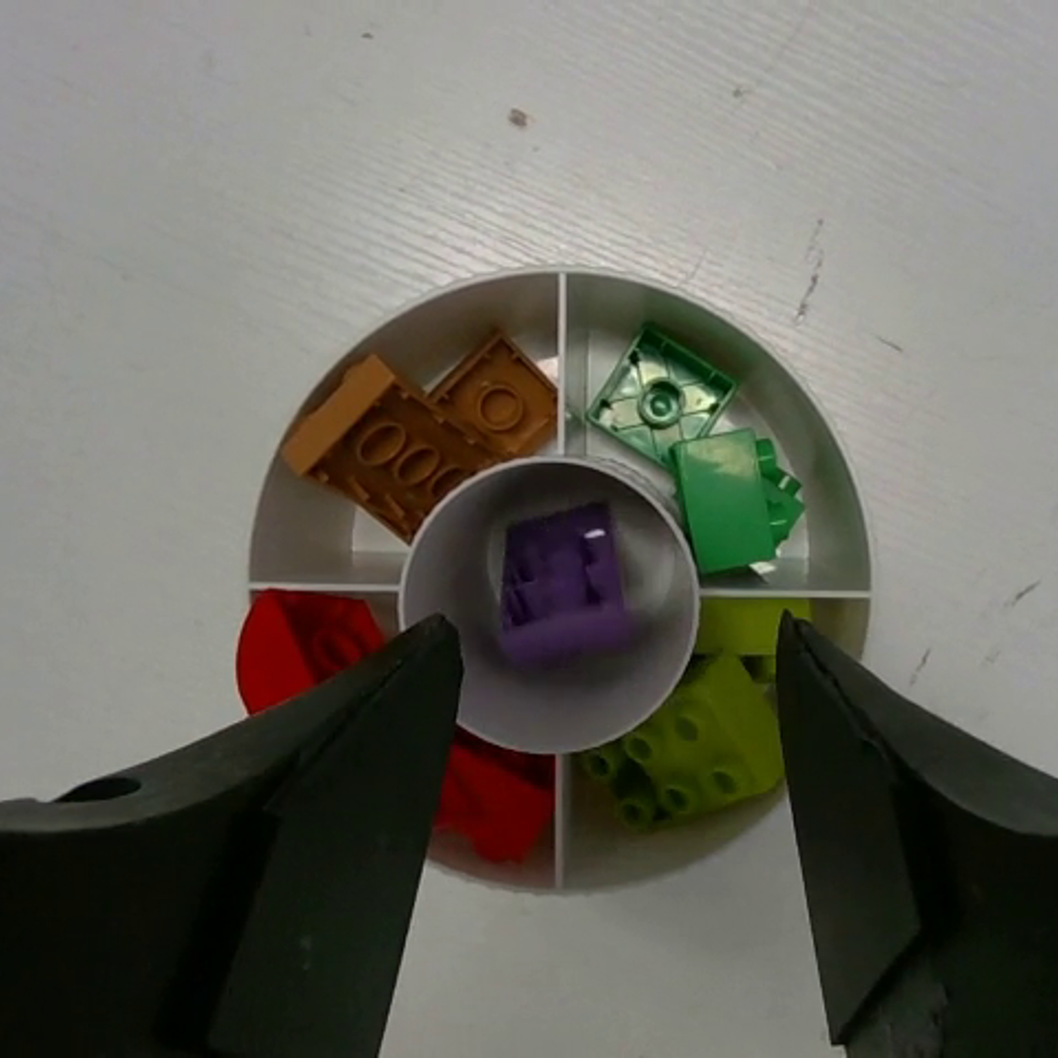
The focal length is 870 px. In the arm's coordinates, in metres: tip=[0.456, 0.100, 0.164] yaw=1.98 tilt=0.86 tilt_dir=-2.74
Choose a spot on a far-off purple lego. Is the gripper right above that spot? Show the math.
Far-off purple lego: at (560, 594)
Spot straight below the gripper: (622, 608)
Offset right in the picture ≈ -0.015 m
Offset up in the picture ≈ 0.003 m
Picture right, in the arm's axes = (cos(yaw), sin(yaw)) = (cos(1.98), sin(1.98)) = (-0.398, 0.917)
Picture up, in the arm's axes = (-sin(yaw), cos(yaw)) = (-0.917, -0.398)
Move = offset right · picture right + offset up · picture up = -0.015 · (-0.398, 0.917) + 0.003 · (-0.917, -0.398) = (0.003, -0.015) m
New position = tip + move = (0.456, 0.100) + (0.003, -0.015) = (0.459, 0.085) m
Length of the move = √(0.003² + (-0.015)²) = 0.015 m
Lined up (within 0.02 m)? 0.015 < 0.02, so yes
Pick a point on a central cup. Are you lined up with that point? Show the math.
Central cup: at (567, 706)
Spot straight below the gripper: (622, 608)
Offset right in the picture ≈ -0.013 m
Offset up in the picture ≈ -0.022 m
Picture right, in the arm's axes = (cos(yaw), sin(yaw)) = (cos(1.98), sin(1.98)) = (-0.398, 0.917)
Picture up, in the arm's axes = (-sin(yaw), cos(yaw)) = (-0.917, -0.398)
Move = offset right · picture right + offset up · picture up = -0.013 · (-0.398, 0.917) + (-0.022) · (-0.917, -0.398) = (0.025, -0.003) m
New position = tip + move = (0.456, 0.100) + (0.025, -0.003) = (0.481, 0.097) m
Length of the move = √(0.025² + (-0.003)²) = 0.025 m
Lined up (within 0.02 m)? 0.025 ≥ 0.02, so no
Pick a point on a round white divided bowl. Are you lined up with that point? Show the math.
Round white divided bowl: at (571, 320)
Spot straight below the gripper: (622, 608)
Offset right in the picture ≈ -0.013 m
Offset up in the picture ≈ 0.068 m
Picture right, in the arm's axes = (cos(yaw), sin(yaw)) = (cos(1.98), sin(1.98)) = (-0.398, 0.917)
Picture up, in the arm's axes = (-sin(yaw), cos(yaw)) = (-0.917, -0.398)
Move = offset right · picture right + offset up · picture up = -0.013 · (-0.398, 0.917) + 0.068 · (-0.917, -0.398) = (-0.057, -0.039) m
New position = tip + move = (0.456, 0.100) + (-0.057, -0.039) = (0.399, 0.061) m
Length of the move = √((-0.057)² + (-0.039)²) = 0.069 m
Lined up (within 0.02 m)? 0.069 ≥ 0.02, so no
